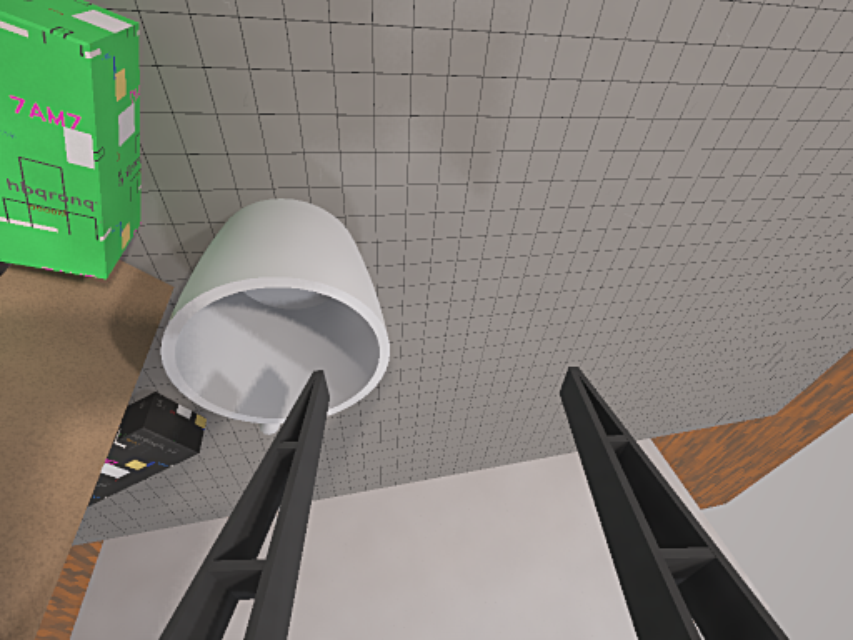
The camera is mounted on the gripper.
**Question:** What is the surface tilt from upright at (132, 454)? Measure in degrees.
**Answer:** 90 degrees

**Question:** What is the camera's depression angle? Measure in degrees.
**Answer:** 45 degrees

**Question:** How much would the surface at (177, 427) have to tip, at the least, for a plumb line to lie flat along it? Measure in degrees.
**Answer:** 0 degrees

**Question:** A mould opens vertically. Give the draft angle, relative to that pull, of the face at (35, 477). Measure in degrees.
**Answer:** 0 degrees

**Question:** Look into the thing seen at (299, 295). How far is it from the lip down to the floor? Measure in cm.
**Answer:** 7.0 centimeters

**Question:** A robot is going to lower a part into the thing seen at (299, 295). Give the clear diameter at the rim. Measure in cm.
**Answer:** 7.7 centimeters

